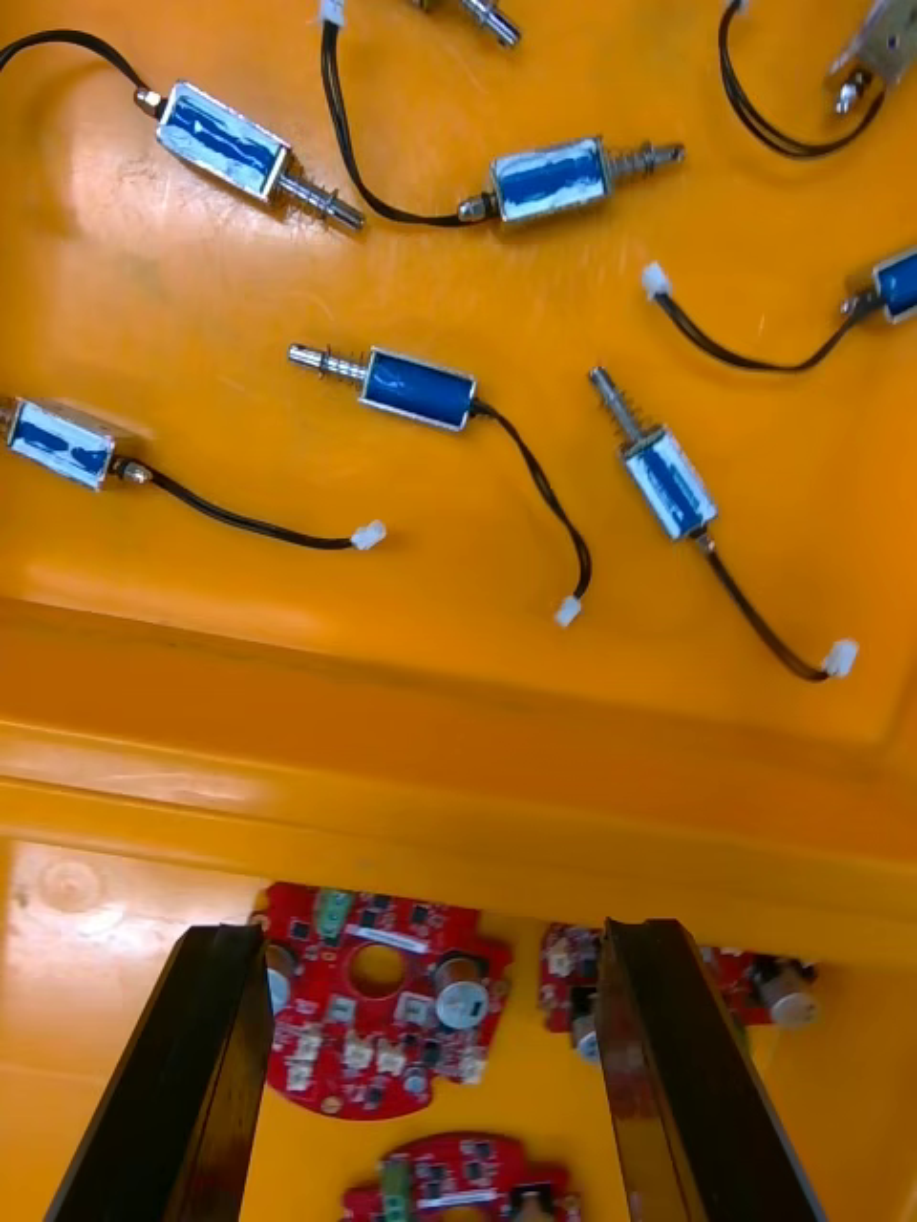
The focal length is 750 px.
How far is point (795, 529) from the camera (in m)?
0.23
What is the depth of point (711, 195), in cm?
20.3
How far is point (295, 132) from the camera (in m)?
0.20
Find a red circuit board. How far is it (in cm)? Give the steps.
Position in the image: (430, 1177)
Edges: (381, 1177), (568, 1177)
Size in the image = 568 - 381 = 187 px
Physical size ≈ 7.0 cm
Depth = focal length · physical size / size in the image = 750 · 7.0 / 187 = 28.1 cm
